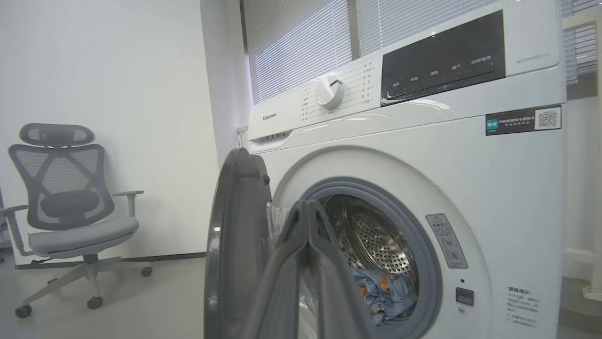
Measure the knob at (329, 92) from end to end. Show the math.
Actual size ~ 5.3 cm
Edges: (321, 105), (338, 79)
Size in pixels = sqrt((338 - 321)**2 + (105 - 79)**2) = 31 px
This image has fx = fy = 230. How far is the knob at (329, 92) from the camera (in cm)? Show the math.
Distance = focal length * actual size / size in pixels = 230 * 5.3 / 31 = 39.3 cm
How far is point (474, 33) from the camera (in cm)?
26.5
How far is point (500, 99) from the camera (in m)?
0.244
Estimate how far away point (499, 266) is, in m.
0.259
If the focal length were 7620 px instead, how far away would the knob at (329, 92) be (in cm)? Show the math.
Distance = focal length * actual size / size in pixels = 7620 * 5.3 / 31 = 1302.8 cm
